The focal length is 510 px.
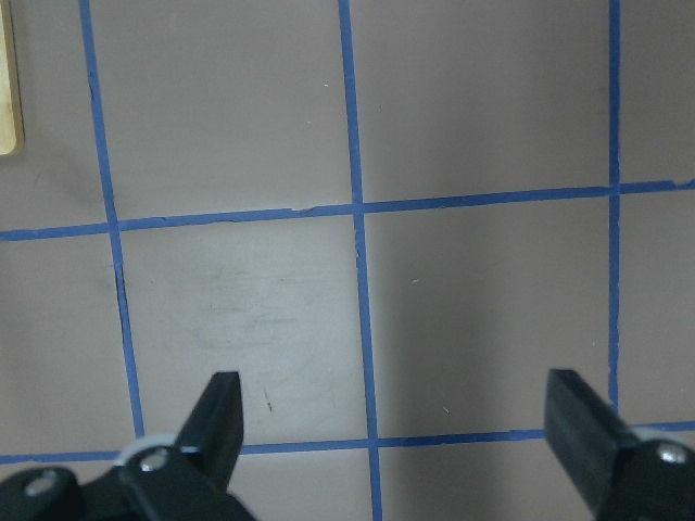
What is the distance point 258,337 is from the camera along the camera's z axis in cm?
50.0

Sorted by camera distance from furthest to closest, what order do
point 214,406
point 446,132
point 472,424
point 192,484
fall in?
point 472,424 > point 446,132 > point 214,406 > point 192,484

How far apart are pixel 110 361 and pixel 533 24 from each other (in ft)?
1.69

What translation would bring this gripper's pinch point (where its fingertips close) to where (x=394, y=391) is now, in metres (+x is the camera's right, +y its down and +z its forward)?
(0.026, 0.093, 0.344)

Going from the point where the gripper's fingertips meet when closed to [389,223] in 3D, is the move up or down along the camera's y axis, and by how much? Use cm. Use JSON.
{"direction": "up", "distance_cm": 7.2}

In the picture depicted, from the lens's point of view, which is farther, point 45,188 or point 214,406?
point 45,188

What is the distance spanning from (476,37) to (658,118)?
0.593ft

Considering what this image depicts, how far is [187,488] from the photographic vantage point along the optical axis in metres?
0.09

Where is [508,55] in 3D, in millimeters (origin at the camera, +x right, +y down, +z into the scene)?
(136, -182, 455)

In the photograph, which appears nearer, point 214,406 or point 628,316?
point 214,406

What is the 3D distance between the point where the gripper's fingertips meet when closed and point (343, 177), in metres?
0.34

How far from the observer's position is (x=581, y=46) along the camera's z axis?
45.2cm

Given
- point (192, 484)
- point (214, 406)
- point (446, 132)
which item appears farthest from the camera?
point (446, 132)

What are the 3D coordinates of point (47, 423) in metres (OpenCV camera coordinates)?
(-0.318, 0.170, 0.520)

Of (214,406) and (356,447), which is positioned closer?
(214,406)

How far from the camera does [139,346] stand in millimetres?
506

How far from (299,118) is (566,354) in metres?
0.34

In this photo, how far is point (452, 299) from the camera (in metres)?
0.49

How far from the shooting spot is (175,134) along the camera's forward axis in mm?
475

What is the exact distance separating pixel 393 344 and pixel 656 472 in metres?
0.41

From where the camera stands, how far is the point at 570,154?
0.47 meters

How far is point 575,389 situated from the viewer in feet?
0.42

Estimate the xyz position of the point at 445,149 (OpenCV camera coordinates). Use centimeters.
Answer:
(8.2, -10.1, 46.8)

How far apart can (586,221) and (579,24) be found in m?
0.18

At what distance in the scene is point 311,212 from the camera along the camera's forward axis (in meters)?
0.48

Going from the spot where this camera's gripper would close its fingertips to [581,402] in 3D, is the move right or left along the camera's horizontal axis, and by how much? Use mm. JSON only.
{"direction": "right", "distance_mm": 43}

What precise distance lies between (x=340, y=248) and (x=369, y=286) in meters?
0.05
